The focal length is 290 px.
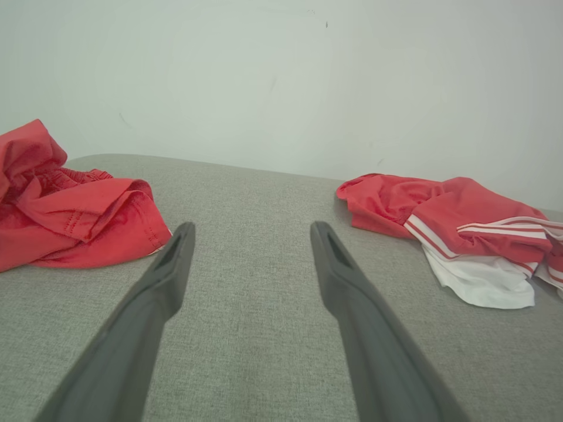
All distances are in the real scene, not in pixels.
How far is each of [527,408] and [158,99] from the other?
714 millimetres

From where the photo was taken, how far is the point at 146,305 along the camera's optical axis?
68 millimetres

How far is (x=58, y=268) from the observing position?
22.7cm

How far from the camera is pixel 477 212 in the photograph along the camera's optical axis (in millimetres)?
389

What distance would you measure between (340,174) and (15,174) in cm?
61.4

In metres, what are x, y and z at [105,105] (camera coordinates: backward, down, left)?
(-0.602, -0.238, 0.393)

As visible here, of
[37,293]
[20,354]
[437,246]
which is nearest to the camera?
[20,354]

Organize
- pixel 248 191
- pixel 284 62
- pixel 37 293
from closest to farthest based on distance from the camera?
pixel 37 293 → pixel 248 191 → pixel 284 62

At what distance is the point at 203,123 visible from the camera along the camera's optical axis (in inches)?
24.95

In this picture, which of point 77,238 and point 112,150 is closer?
point 77,238

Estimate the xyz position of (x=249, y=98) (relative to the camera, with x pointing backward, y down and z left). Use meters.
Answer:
(-0.617, -0.243, 0.069)

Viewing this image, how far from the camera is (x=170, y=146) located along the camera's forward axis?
0.65 metres

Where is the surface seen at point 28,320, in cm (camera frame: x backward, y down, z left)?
(-18.5, 8.3, 18.9)

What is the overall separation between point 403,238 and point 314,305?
6.45 inches

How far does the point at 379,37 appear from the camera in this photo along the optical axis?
0.58 metres

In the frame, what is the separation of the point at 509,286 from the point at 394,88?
0.47 meters

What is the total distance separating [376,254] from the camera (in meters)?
0.31

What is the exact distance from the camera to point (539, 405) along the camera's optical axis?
8.06 inches

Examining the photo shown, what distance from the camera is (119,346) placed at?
0.190 feet

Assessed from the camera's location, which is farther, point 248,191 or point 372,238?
point 248,191

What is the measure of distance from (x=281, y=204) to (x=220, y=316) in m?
0.19

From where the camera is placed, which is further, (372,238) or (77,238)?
(372,238)

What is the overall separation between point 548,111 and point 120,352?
892 mm
